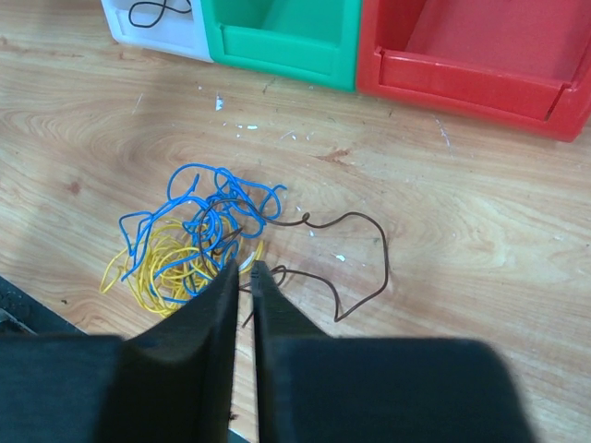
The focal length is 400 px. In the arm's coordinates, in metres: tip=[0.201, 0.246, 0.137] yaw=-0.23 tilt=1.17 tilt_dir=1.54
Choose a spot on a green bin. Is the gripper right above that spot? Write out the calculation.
Green bin: pixel (284, 37)
Spot straight below the gripper: (337, 293)
Offset right in the image: about -0.014 m
Offset up in the image: about 0.164 m
Image right, in the arm's axes = (cos(yaw), sin(yaw)) = (cos(-0.23), sin(-0.23)) = (0.974, -0.228)
Image up, in the arm's axes = (-sin(yaw), cos(yaw)) = (0.228, 0.974)
Move = offset right * image right + offset up * image up = -0.014 * (0.974, -0.228) + 0.164 * (0.228, 0.974) = (0.024, 0.163) m
Target = tip + move = (0.201, 0.246) + (0.024, 0.163) = (0.225, 0.409) m
Length of the move = sqrt(0.024^2 + 0.163^2) = 0.165 m
Lined up (within 0.02 m)? 0.165 >= 0.02, so no
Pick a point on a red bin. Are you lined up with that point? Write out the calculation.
Red bin: pixel (464, 76)
Spot straight below the gripper: (337, 293)
Offset right in the image: about 0.087 m
Offset up in the image: about 0.108 m
Image right, in the arm's axes = (cos(yaw), sin(yaw)) = (cos(-0.23), sin(-0.23)) = (0.974, -0.228)
Image up, in the arm's axes = (-sin(yaw), cos(yaw)) = (0.228, 0.974)
Move = offset right * image right + offset up * image up = 0.087 * (0.974, -0.228) + 0.108 * (0.228, 0.974) = (0.109, 0.085) m
Target = tip + move = (0.201, 0.246) + (0.109, 0.085) = (0.310, 0.331) m
Length of the move = sqrt(0.109^2 + 0.085^2) = 0.138 m
Lined up (within 0.02 m)? 0.138 >= 0.02, so no
